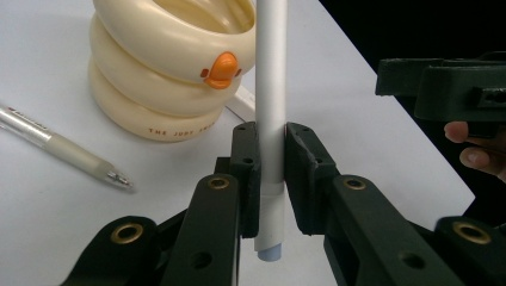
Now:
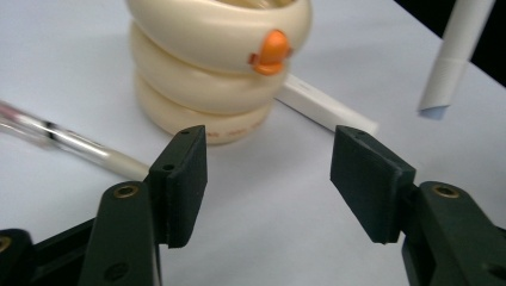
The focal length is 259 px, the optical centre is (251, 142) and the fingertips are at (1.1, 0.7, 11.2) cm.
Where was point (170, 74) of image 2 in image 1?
[127, 72]
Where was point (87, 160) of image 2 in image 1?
[28, 141]
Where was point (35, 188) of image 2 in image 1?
out of view
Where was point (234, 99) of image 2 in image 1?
[185, 104]
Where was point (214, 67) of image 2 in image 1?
[169, 74]
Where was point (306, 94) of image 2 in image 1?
[250, 105]
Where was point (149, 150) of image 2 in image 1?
[96, 139]
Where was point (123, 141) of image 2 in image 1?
[69, 126]
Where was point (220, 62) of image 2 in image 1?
[175, 71]
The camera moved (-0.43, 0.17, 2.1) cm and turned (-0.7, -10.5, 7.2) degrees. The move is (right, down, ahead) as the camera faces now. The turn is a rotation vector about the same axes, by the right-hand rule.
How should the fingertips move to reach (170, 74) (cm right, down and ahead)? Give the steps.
In image 1: (127, 72)
Lens distortion: small
Without the rotation = (127, 72) rotated by (0.7, 10.5, -7.2) degrees = (174, 86)
Disparity in y = 86 − 74 = 12 px
Pixels from centre = 86 − 142 = -56 px
Depth = (focal length × move down − pixels from centre × move ahead) ÷ disparity = (259 × 0.17 − (-56) × 2.1) ÷ 12 = (44.03 − (-117.6)) ÷ 12 = 161.63 ÷ 12 = 13.5 cm
Right of the camera = (x − centre x) × depth ÷ focal length = (170 − 251) × 13.5 ÷ 259 = -4.2 cm
Down from the camera = (y − centre y) × depth ÷ focal length = (74 − 142) × 13.5 ÷ 259 = -3.5 cm
From the fingertips = (right, down, depth) − fingertips = (-4.2, -3.5, 13.5) − (1.1, 0.7, 11.2) = (-5.3, -4.2, 2.3) cm
Between the fingers? no
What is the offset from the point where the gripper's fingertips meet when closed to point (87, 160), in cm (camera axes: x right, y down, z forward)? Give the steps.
In image 1: (28, 141)
Lens distortion: small
Without the rotation = (28, 141) rotated by (0.7, 10.5, -7.2) degrees = (101, 160)
Disparity in x = 101 − 87 = 14 px
Pixels from centre = 101 − 251 = -150 px
Depth = (focal length × move right − pixels from centre × move ahead) ÷ disparity = (259 × (-0.43) − (-150) × 2.1) ÷ 14 = (-111.37 − (-315)) ÷ 14 = 203.63 ÷ 14 = 14.5 cm
Right of the camera = (x − centre x) × depth ÷ focal length = (87 − 251) × 14.5 ÷ 259 = -9.2 cm
Down from the camera = (y − centre y) × depth ÷ focal length = (160 − 142) × 14.5 ÷ 259 = 1.0 cm
From the fingertips = (right, down, depth) − fingertips = (-9.2, 1.0, 14.5) − (1.1, 0.7, 11.2) = (-10.3, 0.3, 3.3) cm
Between the fingers? no
